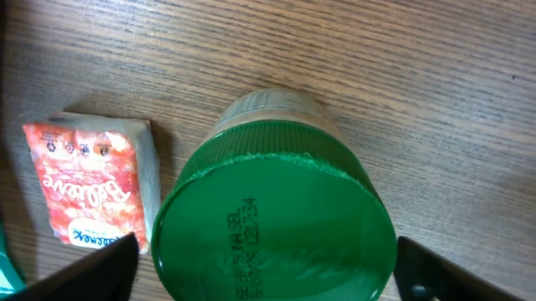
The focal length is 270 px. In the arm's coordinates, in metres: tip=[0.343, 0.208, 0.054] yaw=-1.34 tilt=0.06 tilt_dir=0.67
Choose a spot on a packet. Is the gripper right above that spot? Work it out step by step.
Packet: pixel (94, 151)
Going straight down, the gripper lands at: (264, 249)
Error right in the image ≈ -0.080 m
Error up in the image ≈ 0.021 m
Image right, in the arm's axes = (cos(yaw), sin(yaw)) = (cos(-1.34), sin(-1.34)) = (0.229, -0.973)
Image up, in the arm's axes = (-sin(yaw), cos(yaw)) = (0.973, 0.229)
Move = error right * image right + error up * image up = -0.080 * (0.229, -0.973) + 0.021 * (0.973, 0.229) = (0.002, 0.083) m
New position = tip + move = (0.343, 0.208) + (0.002, 0.083) = (0.345, 0.291) m
Distance to move = sqrt(0.002^2 + 0.083^2) = 0.083 m
Lined up (within 0.02 m)? 0.083 >= 0.02, so no
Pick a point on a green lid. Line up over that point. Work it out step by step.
Green lid: pixel (274, 232)
Going straight down, the gripper lands at: (264, 249)
Error right in the image ≈ 0.003 m
Error up in the image ≈ 0.022 m
Image right, in the arm's axes = (cos(yaw), sin(yaw)) = (cos(-1.34), sin(-1.34)) = (0.229, -0.973)
Image up, in the arm's axes = (-sin(yaw), cos(yaw)) = (0.973, 0.229)
Move = error right * image right + error up * image up = 0.003 * (0.229, -0.973) + 0.022 * (0.973, 0.229) = (0.022, 0.002) m
New position = tip + move = (0.343, 0.208) + (0.022, 0.002) = (0.365, 0.210) m
Distance to move = sqrt(0.022^2 + 0.002^2) = 0.022 m
Lined up before moving (within 0.02 m)? 0.022 >= 0.02, so no
